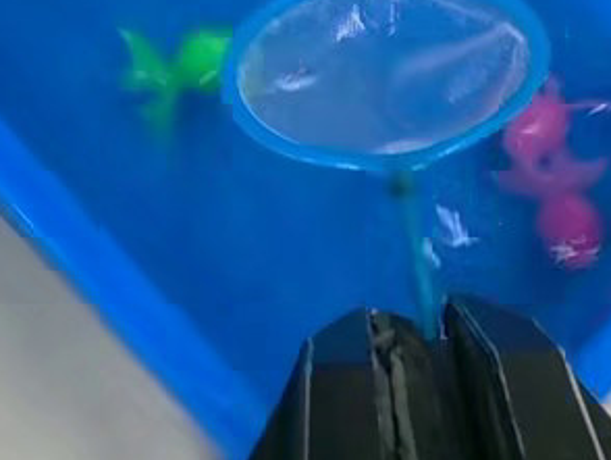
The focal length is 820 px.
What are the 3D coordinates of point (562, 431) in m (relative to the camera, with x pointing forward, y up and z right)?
(0.063, -0.016, 0.021)

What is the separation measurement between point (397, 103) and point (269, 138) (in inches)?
1.20

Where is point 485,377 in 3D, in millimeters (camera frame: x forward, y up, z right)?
(70, -13, 16)

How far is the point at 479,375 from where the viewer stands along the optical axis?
0.233 ft

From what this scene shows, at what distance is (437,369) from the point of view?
7.5cm

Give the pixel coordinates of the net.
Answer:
(387, 67)

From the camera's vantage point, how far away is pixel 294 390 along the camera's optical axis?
0.071m

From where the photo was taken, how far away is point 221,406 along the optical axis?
5.84 inches

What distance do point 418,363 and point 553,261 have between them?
16.0cm

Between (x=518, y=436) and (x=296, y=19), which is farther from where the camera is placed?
(x=296, y=19)

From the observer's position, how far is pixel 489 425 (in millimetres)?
66

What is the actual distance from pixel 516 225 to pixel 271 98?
0.083 m

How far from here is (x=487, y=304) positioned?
82mm

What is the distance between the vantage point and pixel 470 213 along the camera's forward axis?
22.6cm

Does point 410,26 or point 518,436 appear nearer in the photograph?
point 518,436

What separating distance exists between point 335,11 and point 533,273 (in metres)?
0.088

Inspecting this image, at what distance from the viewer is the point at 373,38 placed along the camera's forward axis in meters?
0.196
